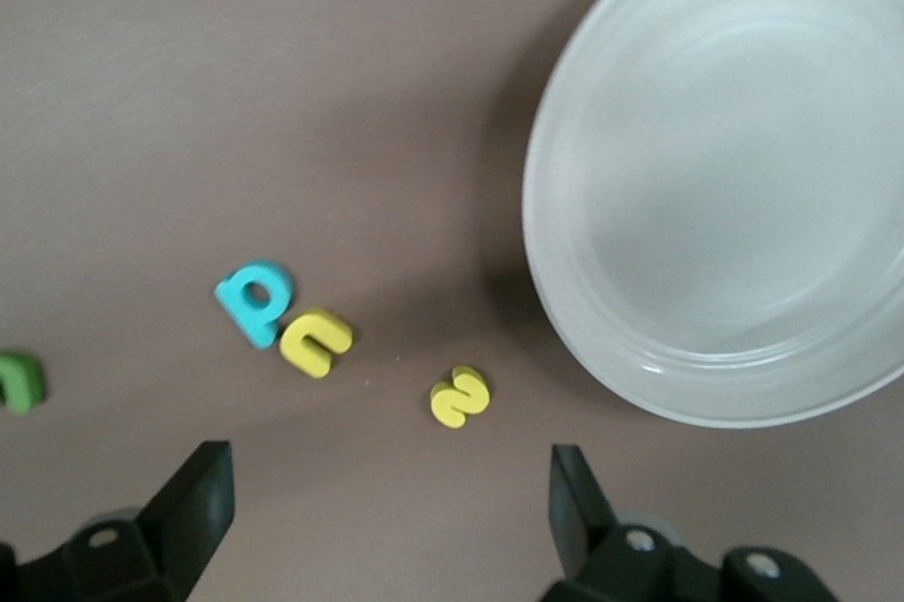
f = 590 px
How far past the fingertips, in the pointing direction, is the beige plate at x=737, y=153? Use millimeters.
Close to 75 millimeters.
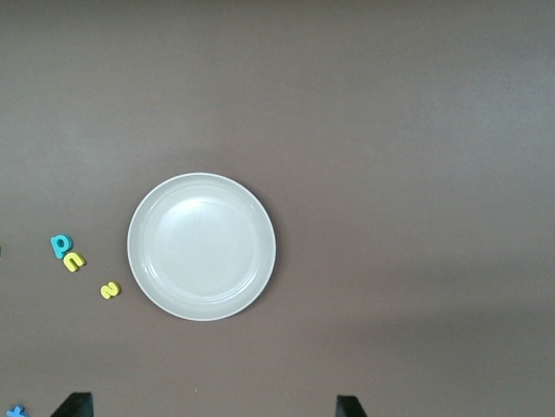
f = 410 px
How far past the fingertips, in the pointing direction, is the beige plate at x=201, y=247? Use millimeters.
Close to 410 millimeters.
